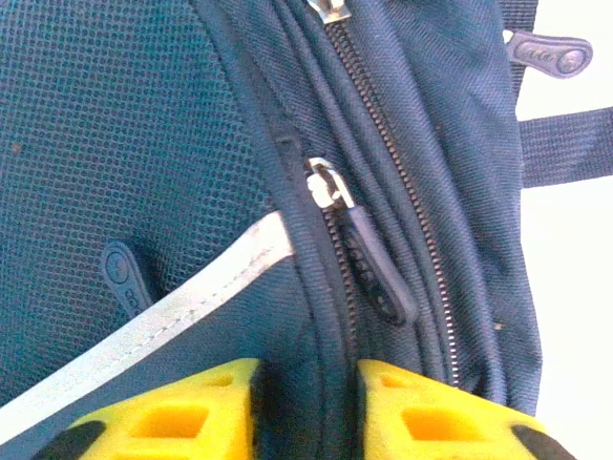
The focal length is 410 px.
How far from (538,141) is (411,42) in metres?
0.062

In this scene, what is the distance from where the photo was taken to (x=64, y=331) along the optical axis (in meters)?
0.117

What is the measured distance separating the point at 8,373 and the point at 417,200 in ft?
0.426

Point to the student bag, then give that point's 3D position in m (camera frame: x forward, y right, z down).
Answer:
[124, 137], at (0.108, -0.049, -0.025)

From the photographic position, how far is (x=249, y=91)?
0.312 feet

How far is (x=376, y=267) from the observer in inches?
3.78

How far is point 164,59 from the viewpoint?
4.02 inches

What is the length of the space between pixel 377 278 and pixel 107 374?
7.6 cm

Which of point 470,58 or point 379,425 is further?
point 470,58

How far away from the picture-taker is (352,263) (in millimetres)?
97

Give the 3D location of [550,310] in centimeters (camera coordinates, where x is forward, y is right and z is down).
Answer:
(15.0, 9.0, 2.9)

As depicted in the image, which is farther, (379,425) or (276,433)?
(276,433)

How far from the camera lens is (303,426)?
0.099 m

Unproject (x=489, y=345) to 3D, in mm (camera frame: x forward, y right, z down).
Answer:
(111, 50, 31)

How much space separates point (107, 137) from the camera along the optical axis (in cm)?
10.9

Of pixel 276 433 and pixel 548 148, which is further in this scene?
pixel 548 148

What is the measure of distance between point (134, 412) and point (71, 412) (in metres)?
0.060

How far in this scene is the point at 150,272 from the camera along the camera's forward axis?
110mm
